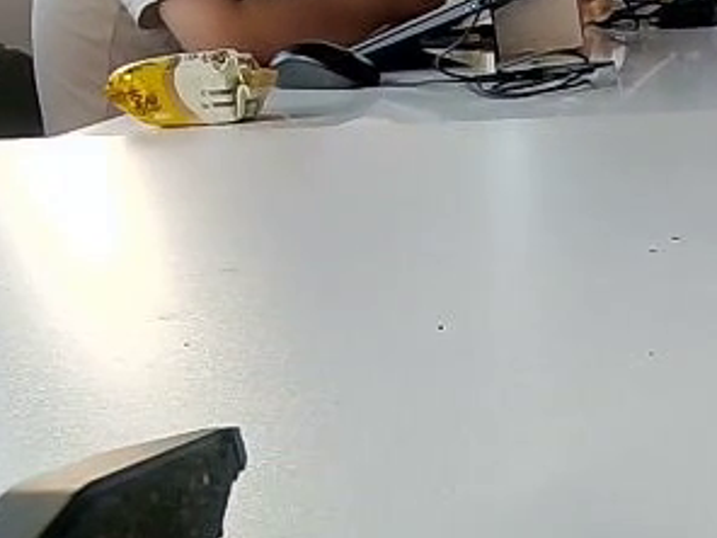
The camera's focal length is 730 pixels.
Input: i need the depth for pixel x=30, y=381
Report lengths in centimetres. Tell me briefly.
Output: Pixel x=30, y=381 appears at a camera distance of 24.4 centimetres.
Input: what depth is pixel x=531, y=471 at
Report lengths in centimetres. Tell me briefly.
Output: The z-distance from the camera to pixel x=531, y=471 is 16.5 centimetres.
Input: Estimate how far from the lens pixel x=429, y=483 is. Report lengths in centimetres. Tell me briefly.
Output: Seen from the camera, pixel x=429, y=483 lies at a depth of 16.7 centimetres.
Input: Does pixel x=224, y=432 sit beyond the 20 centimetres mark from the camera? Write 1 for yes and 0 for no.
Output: 0
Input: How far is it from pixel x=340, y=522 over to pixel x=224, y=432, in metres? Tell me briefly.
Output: As the crow flies, pixel x=340, y=522 to pixel x=224, y=432 is 0.063 metres.
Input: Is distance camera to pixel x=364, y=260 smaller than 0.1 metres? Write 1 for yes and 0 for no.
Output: 0
